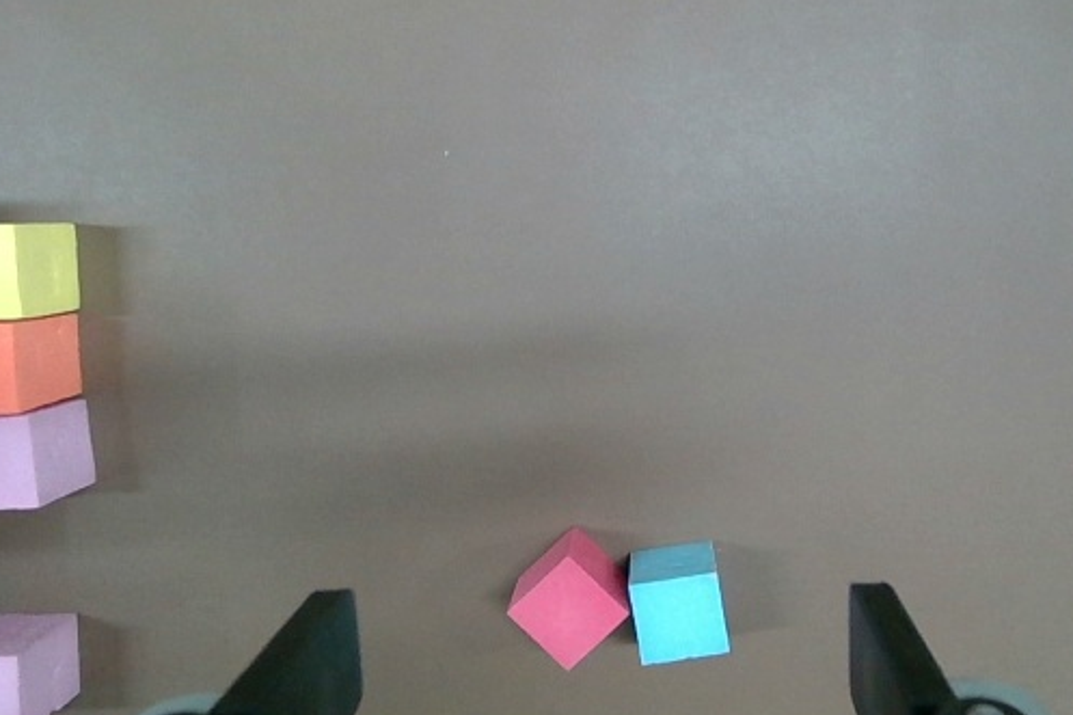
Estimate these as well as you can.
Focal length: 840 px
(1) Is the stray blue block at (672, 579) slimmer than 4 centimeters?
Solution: no
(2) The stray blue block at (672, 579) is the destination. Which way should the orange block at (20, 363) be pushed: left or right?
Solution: right
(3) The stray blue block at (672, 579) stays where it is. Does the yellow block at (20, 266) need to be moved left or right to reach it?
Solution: right
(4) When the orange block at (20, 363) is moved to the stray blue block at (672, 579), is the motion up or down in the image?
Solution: down
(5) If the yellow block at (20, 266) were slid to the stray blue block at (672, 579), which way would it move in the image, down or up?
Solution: down
